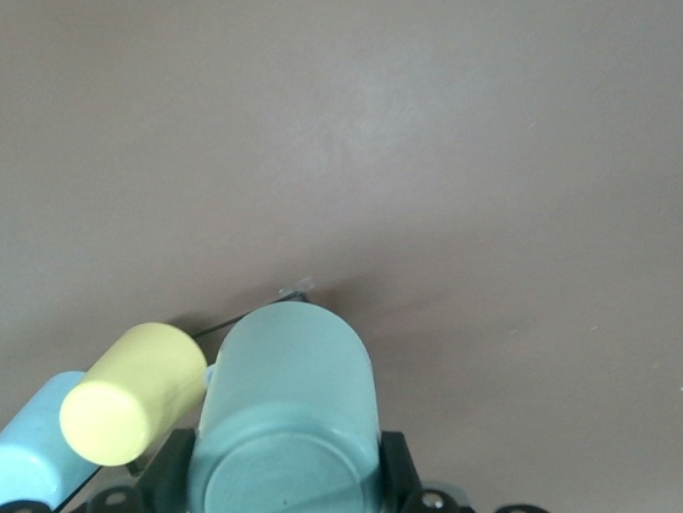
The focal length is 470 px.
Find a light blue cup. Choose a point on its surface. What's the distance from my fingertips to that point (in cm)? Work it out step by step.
Where the fingertips would meet: pixel (290, 453), depth: about 16.4 cm
Light blue cup: pixel (285, 486), depth: about 12.4 cm
Ahead = object depth - fingertip depth = 12.4 - 16.4 = -4.0 cm
Right of the fingertips: about 0.1 cm
Down from the fingertips: about -0.6 cm
Straight-line distance = sqrt(ahead^2 + right^2 + down^2) = sqrt((-4.0)^2 + 0.1^2 + (-0.6)^2) = 4.0 cm
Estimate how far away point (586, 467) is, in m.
0.436
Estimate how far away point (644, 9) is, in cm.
36.2
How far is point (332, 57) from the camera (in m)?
0.383
